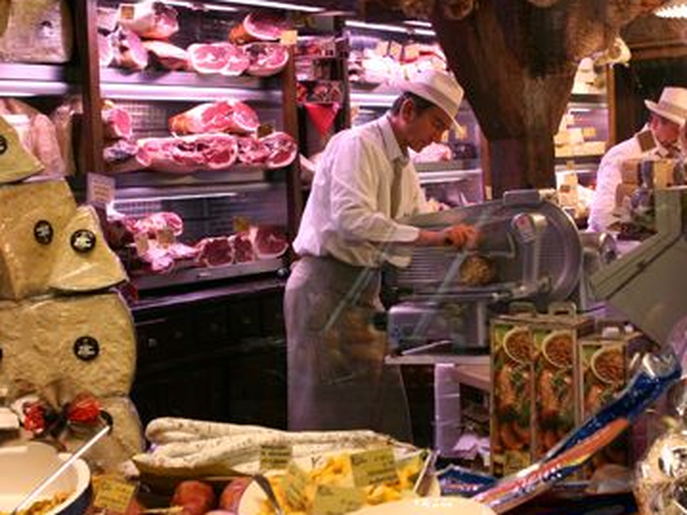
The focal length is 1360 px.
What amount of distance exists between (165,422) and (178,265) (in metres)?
3.01

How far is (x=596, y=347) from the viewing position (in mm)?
2590

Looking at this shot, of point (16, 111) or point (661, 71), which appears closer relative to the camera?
point (16, 111)

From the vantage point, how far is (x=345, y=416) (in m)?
4.75

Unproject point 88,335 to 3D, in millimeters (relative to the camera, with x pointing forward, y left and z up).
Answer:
(3288, 614, -189)

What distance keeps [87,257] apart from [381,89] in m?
4.19

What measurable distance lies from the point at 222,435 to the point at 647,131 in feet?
16.1

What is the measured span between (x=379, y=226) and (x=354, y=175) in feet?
1.03

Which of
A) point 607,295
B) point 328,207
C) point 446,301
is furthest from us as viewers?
point 328,207

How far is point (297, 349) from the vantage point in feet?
17.2

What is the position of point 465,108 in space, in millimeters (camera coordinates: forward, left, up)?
(5253, -475, 580)

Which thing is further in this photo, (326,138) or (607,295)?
(326,138)

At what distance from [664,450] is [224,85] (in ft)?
15.8

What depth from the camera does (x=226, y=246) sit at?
6376 millimetres

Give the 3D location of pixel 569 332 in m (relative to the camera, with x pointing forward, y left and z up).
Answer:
(2.61, -0.43, -0.14)

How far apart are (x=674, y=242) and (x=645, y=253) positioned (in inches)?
2.5

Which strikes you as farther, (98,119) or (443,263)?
(98,119)

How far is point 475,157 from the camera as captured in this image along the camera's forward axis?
5.82 m

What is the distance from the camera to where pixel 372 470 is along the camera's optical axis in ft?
7.79

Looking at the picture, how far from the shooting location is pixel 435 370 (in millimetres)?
3885

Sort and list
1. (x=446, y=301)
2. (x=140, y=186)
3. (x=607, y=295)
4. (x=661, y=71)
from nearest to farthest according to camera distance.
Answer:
(x=607, y=295) → (x=446, y=301) → (x=140, y=186) → (x=661, y=71)

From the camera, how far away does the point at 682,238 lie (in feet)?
8.69

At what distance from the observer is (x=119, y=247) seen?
5.77 metres
